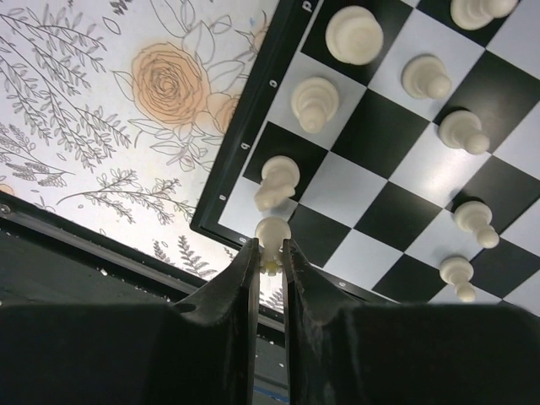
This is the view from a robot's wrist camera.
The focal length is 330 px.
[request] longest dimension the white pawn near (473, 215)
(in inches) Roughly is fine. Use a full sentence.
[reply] The estimated length of the white pawn near (473, 215) is 1 in.
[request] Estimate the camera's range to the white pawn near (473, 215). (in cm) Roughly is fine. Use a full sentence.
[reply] The white pawn near (473, 215) lies at roughly 15 cm from the camera.
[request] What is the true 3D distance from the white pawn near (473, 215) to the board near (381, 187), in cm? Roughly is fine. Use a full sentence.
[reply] The actual distance between the white pawn near (473, 215) and the board near (381, 187) is close to 4 cm.
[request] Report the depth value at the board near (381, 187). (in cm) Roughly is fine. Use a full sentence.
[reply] The camera is separated from the board near (381, 187) by 16 cm.
